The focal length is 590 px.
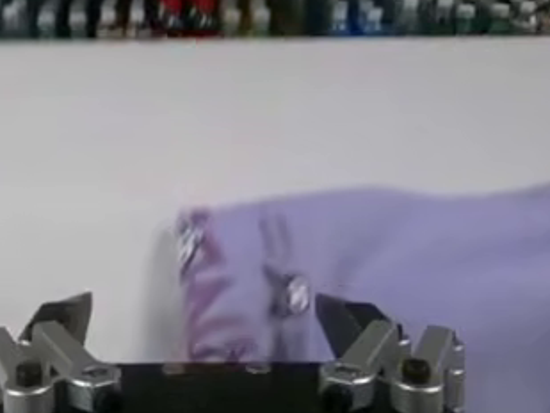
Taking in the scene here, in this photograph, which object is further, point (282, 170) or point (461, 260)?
point (282, 170)

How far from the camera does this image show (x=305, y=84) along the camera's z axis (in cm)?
49.4

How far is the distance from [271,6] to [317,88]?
98.5cm

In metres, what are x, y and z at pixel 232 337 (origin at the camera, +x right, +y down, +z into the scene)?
(-0.020, 0.059, 0.271)

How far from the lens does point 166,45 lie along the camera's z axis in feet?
1.796

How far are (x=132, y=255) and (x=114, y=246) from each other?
1.2cm

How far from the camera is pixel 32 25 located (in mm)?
1264

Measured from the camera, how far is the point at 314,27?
130.8 centimetres

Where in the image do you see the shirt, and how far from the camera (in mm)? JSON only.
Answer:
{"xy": [488, 276], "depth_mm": 302}

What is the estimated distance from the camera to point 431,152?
417mm

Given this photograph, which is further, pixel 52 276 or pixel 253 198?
pixel 253 198

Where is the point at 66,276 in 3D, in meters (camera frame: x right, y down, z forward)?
(-0.105, 0.036, 0.285)

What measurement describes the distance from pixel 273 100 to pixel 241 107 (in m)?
0.028

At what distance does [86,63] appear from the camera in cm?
50.2

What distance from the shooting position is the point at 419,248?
12.55 inches

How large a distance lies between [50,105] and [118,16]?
963mm

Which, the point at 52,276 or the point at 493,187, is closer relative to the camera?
the point at 52,276

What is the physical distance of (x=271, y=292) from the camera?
0.288 m
